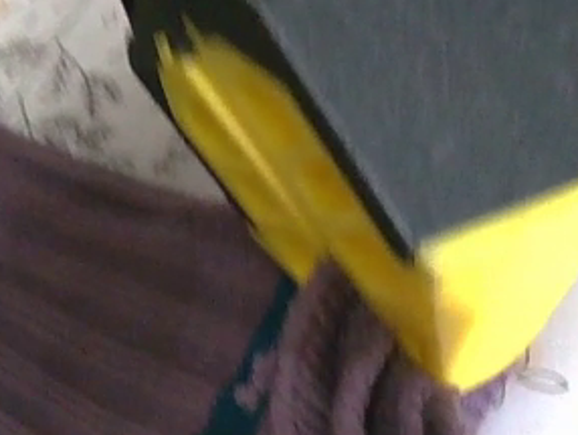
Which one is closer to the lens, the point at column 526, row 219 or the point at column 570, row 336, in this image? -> The point at column 526, row 219
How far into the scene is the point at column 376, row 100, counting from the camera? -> About 85 millimeters
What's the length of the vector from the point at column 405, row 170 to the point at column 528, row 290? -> About 30 millimeters
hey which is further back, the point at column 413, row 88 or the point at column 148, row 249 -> The point at column 148, row 249
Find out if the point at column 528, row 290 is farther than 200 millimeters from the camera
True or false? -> False
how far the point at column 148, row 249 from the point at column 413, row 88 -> About 89 millimeters
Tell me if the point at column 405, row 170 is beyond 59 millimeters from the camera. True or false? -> True
